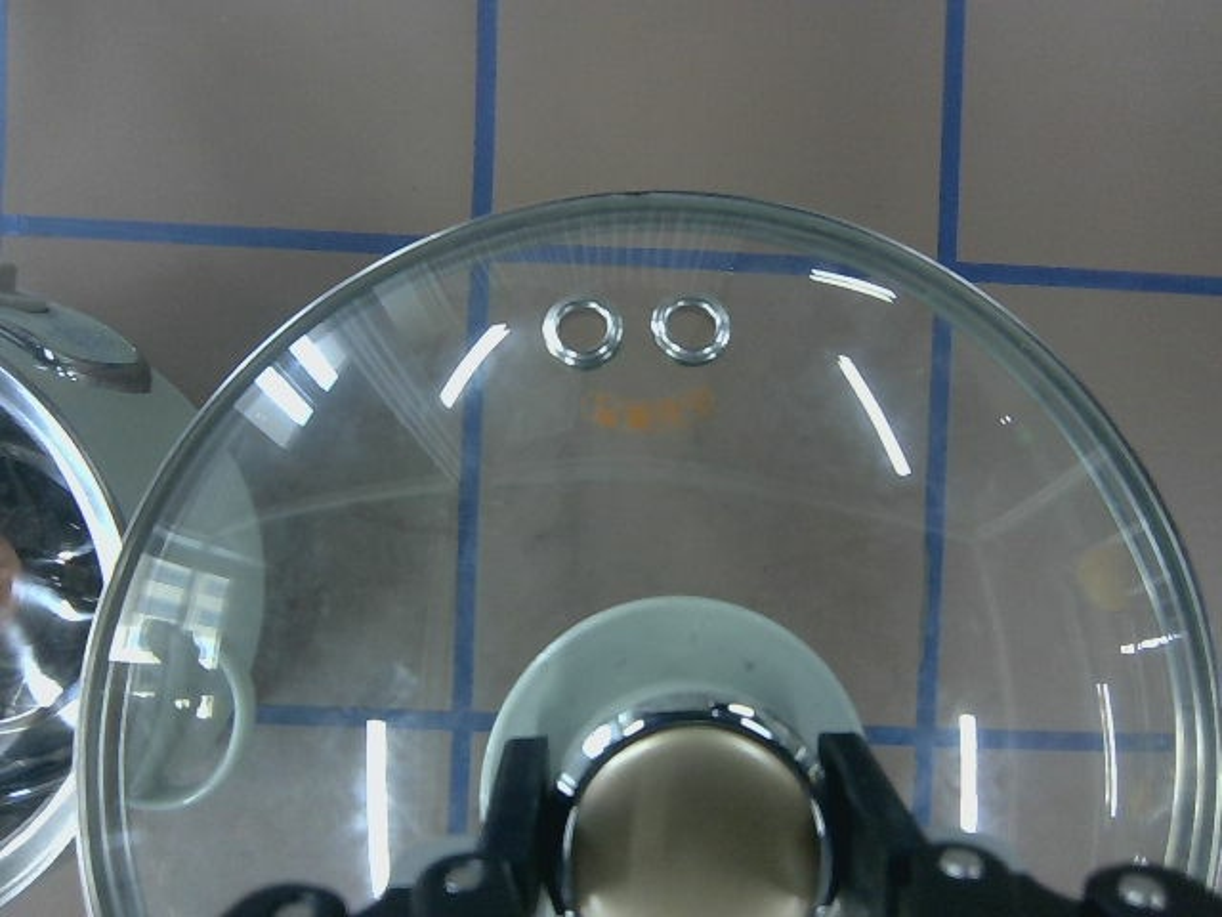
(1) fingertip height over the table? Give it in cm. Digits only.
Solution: 28.8
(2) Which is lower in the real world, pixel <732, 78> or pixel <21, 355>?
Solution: pixel <732, 78>
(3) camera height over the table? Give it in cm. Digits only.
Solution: 44.6
